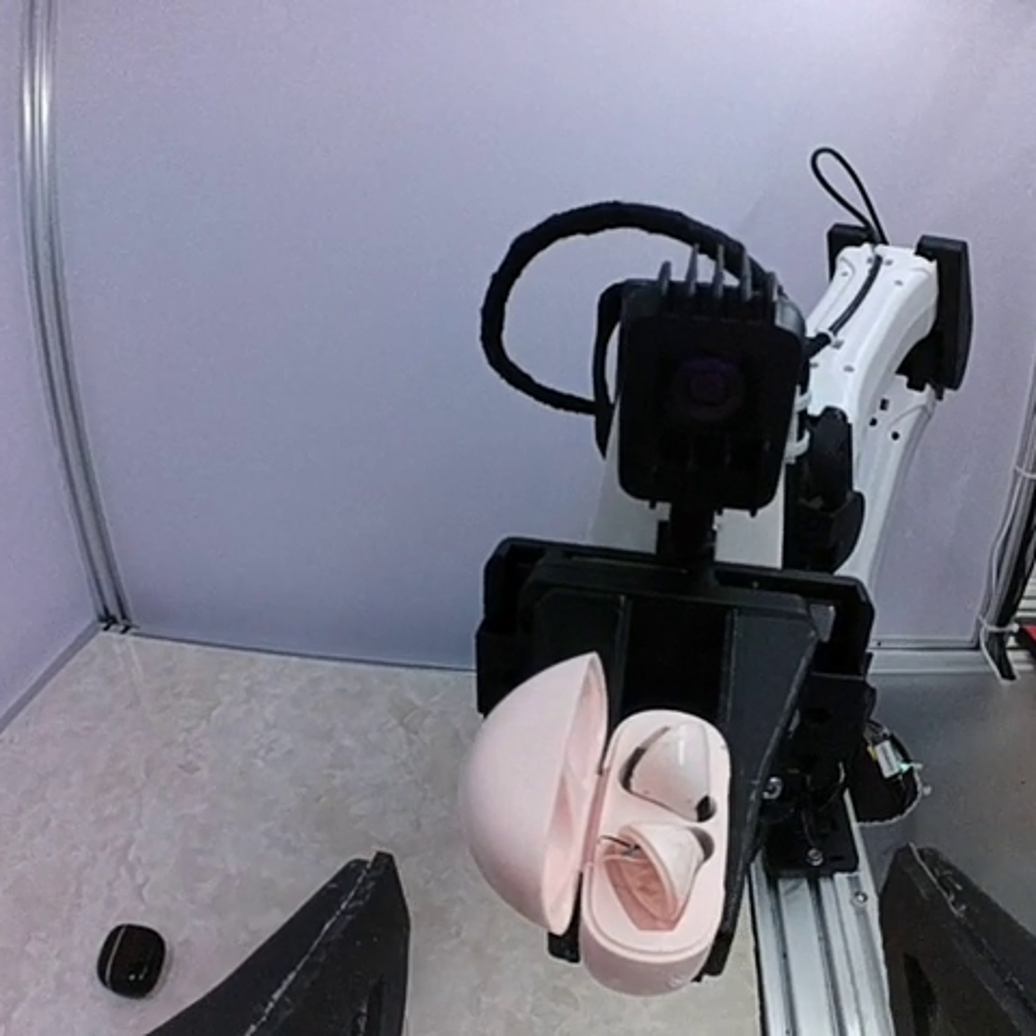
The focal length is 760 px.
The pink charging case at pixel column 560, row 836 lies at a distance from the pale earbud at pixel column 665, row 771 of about 2.4 cm.
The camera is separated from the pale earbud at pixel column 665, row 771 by 11.6 cm.
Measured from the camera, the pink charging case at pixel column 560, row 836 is 9.8 cm away.
